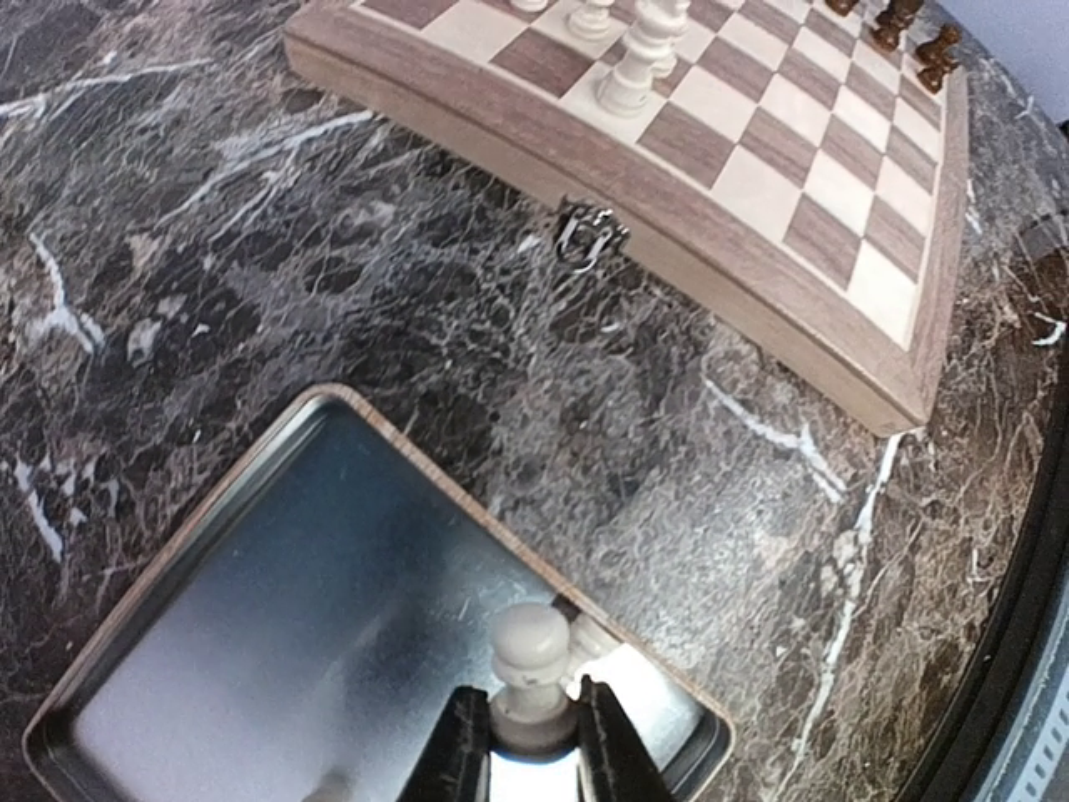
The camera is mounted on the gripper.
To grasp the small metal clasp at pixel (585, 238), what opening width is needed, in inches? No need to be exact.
1 in
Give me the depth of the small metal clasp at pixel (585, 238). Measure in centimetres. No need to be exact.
20 cm
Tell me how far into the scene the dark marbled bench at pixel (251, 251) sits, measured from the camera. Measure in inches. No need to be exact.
7 in
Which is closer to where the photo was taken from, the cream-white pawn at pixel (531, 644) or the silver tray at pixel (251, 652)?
the cream-white pawn
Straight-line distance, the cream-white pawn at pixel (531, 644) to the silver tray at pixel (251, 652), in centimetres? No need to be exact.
11 cm
